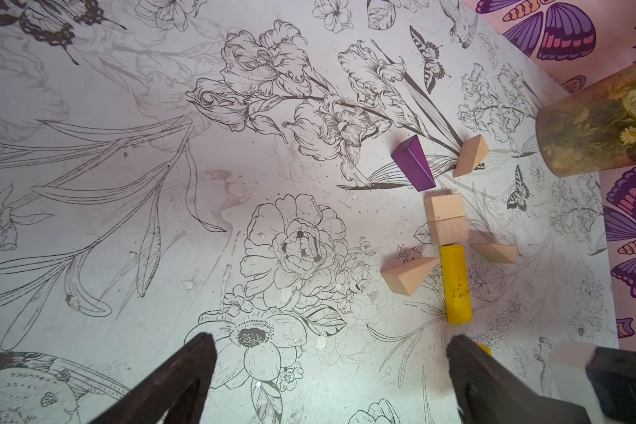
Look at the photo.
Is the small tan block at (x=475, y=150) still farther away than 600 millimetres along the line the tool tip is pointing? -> No.
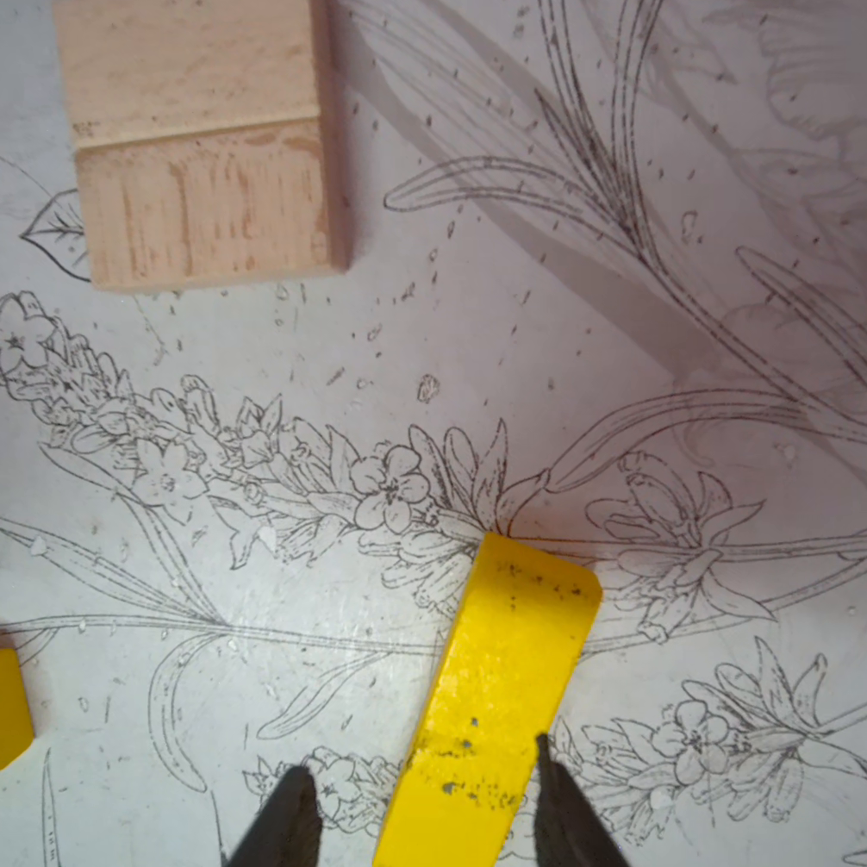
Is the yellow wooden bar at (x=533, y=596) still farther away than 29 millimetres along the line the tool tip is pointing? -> Yes.
